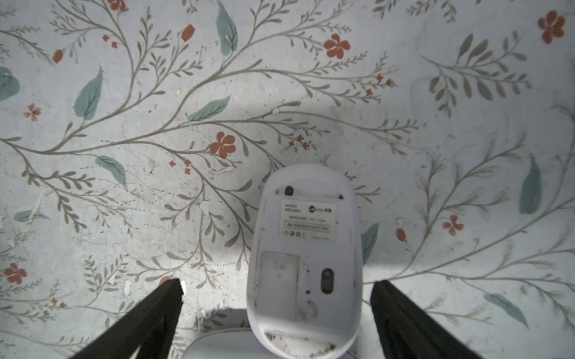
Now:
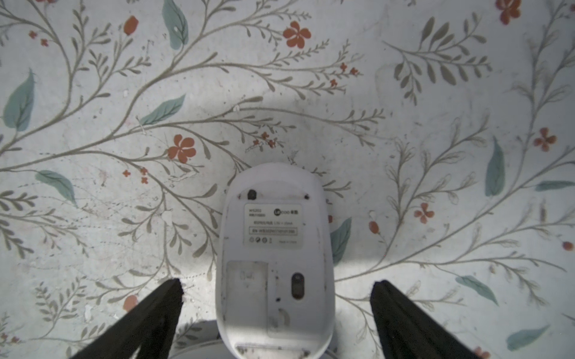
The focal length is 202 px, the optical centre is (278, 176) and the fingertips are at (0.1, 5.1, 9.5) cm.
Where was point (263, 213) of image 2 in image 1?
[298, 209]
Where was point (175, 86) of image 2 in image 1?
[222, 87]
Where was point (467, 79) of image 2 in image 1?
[505, 95]
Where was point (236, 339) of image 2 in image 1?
[265, 325]
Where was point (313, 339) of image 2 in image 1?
[339, 334]
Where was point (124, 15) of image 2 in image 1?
[183, 23]
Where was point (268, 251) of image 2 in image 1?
[301, 245]
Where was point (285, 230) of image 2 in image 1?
[318, 227]
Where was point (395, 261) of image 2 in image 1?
[420, 270]
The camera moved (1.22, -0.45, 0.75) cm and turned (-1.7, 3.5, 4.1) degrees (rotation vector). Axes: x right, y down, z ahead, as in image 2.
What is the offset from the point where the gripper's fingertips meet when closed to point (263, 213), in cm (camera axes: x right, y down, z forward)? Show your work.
Match in image 1: (298, 209)
Lens distortion: small
Without the rotation = (298, 209) rotated by (1.7, -3.5, -4.1) degrees = (288, 202)
Disparity in x = 288 - 263 = 25 px
Pixels from centre = 288 - 278 = 10 px
Depth = (focal length × move right - pixels from centre × move ahead) / disparity = (202 × 1.22 - 10 × 0.75) / 25 = (246.44 - 7.5) / 25 = 238.94 / 25 = 9.6 cm
Right of the camera = (x - centre x) × depth / focal length = (263 - 278) × 9.6 / 202 = -0.7 cm
Down from the camera = (y - centre y) × depth / focal length = (213 - 176) × 9.6 / 202 = 1.8 cm
From the fingertips = (right, down, depth) - fingertips = (-0.7, 1.8, 9.6) - (0.1, 5.1, 9.5) = (-0.8, -3.3, 0.1) cm
Would the fingertips close on that exact spot? no
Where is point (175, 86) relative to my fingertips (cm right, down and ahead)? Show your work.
Match in image 1: (222, 87)
Lens distortion: small
Without the rotation = (222, 87) rotated by (1.7, -3.5, -4.1) degrees = (201, 83)
Disparity in x = 201 - 175 = 26 px
Pixels from centre = 201 - 278 = -77 px
Depth = (focal length × move right - pixels from centre × move ahead) / disparity = (202 × 1.22 - (-77) × 0.75) / 26 = (246.44 - (-57.75)) / 26 = 304.19 / 26 = 11.7 cm
Right of the camera ≈ -6.0 cm
Down from the camera ≈ -4.9 cm
From the fingertips = (right, down, depth) - fingertips = (-6.0, -4.9, 11.7) - (0.1, 5.1, 9.5) = (-6.1, -10.0, 2.2) cm
Would the fingertips close on that exact spot? no
